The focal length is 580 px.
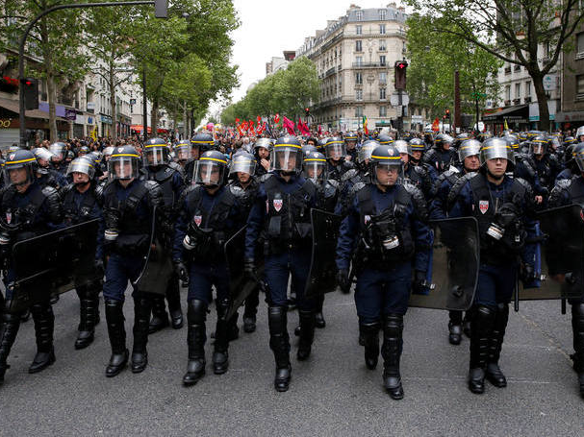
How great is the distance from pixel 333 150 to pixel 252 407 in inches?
201

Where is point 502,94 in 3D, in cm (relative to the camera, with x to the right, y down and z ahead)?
(1905, -1122, 5286)

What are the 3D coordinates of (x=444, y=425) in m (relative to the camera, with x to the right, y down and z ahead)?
(1.05, 1.43, 4.03)

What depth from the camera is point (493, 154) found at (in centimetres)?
474

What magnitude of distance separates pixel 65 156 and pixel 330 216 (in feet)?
23.7

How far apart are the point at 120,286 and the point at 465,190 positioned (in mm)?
3095

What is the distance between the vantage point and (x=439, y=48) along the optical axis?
24.4 metres

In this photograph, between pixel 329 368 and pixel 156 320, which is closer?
pixel 329 368

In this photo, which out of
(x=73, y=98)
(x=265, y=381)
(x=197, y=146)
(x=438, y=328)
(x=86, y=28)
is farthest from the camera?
(x=73, y=98)

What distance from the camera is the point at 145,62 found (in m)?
26.2

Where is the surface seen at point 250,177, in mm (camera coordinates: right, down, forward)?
(-392, -392, 5539)

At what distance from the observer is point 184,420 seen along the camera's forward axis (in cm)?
418

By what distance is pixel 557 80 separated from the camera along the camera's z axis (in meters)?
39.4

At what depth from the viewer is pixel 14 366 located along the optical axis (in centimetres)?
532

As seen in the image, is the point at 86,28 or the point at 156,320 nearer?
the point at 156,320

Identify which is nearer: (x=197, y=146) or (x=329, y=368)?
(x=329, y=368)

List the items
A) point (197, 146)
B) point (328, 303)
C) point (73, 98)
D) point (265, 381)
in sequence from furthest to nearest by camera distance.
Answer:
point (73, 98) → point (197, 146) → point (328, 303) → point (265, 381)

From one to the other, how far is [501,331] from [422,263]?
91cm

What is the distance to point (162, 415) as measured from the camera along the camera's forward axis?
4259mm

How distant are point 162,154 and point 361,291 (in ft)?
12.9

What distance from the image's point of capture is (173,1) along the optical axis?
41.1 meters

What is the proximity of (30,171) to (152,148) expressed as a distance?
2147 mm

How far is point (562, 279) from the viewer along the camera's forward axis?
477 centimetres
